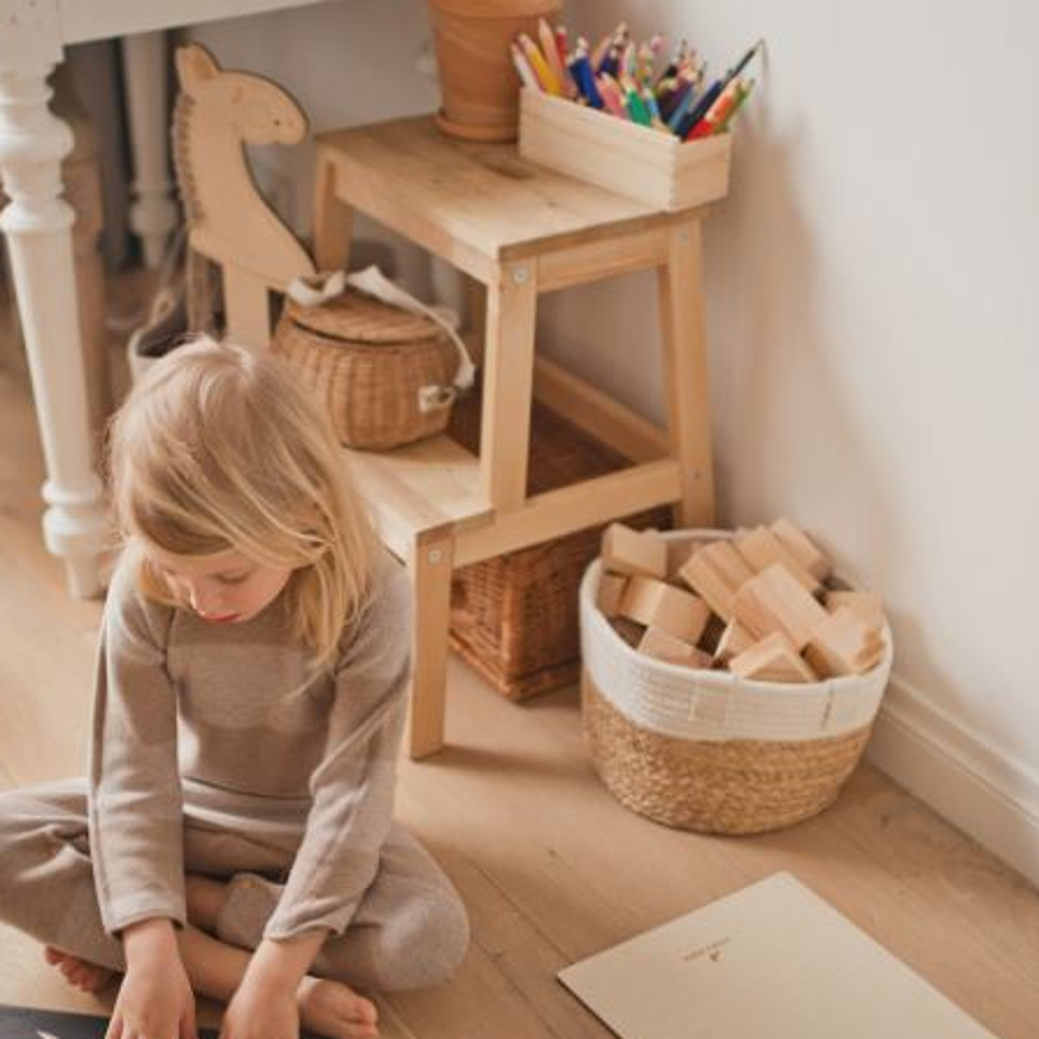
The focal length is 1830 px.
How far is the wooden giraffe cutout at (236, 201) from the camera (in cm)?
181.3
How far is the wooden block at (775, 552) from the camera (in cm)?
168.5
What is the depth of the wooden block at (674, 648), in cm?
161.0
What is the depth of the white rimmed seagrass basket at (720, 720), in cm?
159.6
